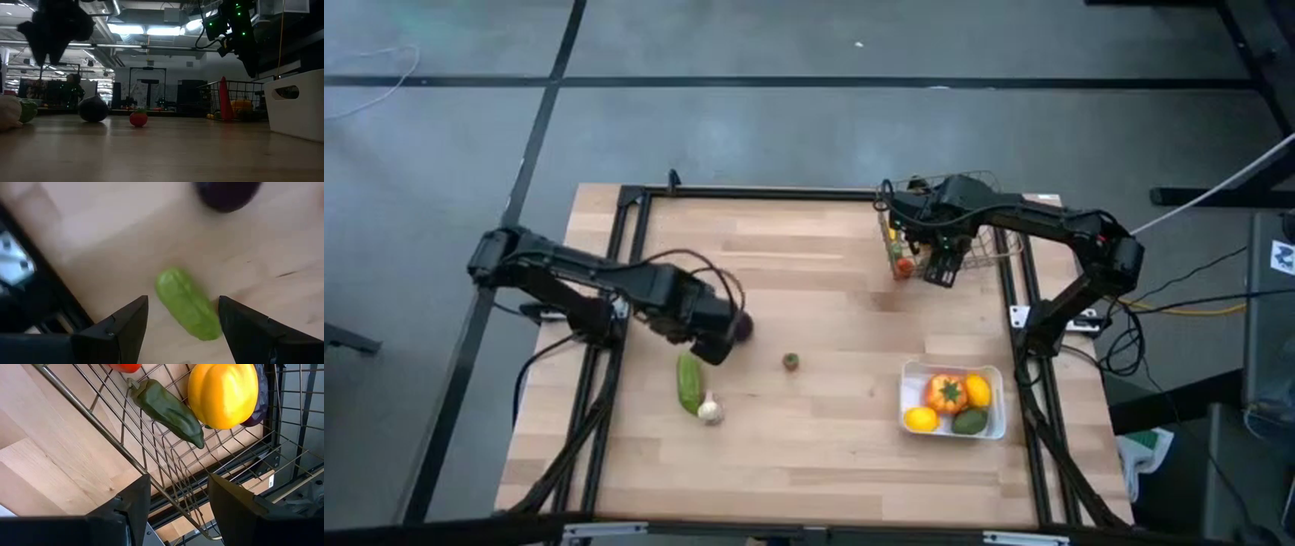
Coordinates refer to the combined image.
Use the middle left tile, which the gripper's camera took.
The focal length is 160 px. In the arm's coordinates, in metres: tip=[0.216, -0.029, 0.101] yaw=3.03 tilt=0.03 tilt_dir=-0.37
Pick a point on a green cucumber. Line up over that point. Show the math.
Green cucumber: pixel (187, 303)
Where the gripper would land: (174, 259)
Offset right in the picture ≈ 0.016 m
Offset up in the picture ≈ -0.043 m
Picture right, in the arm's axes = (cos(yaw), sin(yaw)) = (cos(3.03), sin(3.03)) = (-0.994, 0.111)
Picture up, in the arm's axes = (-sin(yaw), cos(yaw)) = (-0.111, -0.994)
Move = offset right * picture right + offset up * picture up = 0.016 * (-0.994, 0.111) + (-0.043) * (-0.111, -0.994) = (-0.011, 0.045) m
New position = tip + move = (0.216, -0.029) + (-0.011, 0.045) = (0.205, 0.016) m
Distance to move = sqrt((-0.011)^2 + 0.045^2) = 0.046 m
Lined up already (within 0.02 m)? 0.046 >= 0.02, so no
